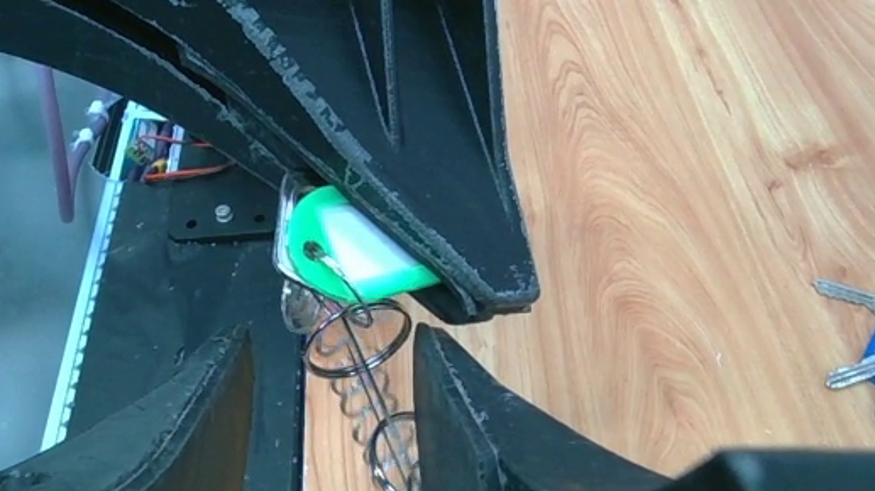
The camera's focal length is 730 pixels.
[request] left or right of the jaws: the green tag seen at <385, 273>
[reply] right
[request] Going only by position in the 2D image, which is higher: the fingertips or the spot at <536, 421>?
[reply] the fingertips
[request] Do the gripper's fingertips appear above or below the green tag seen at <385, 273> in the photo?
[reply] below
